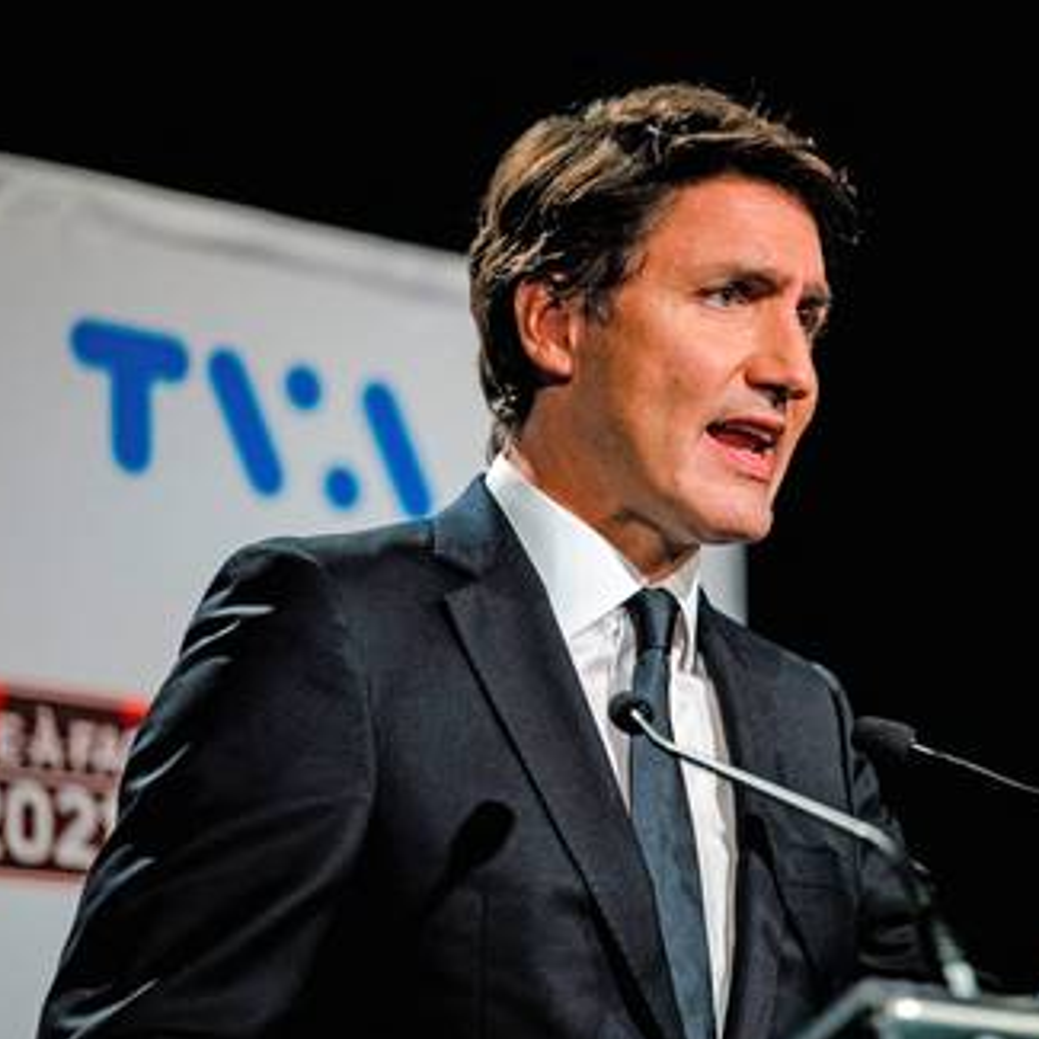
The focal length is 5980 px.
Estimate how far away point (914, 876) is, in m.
2.420
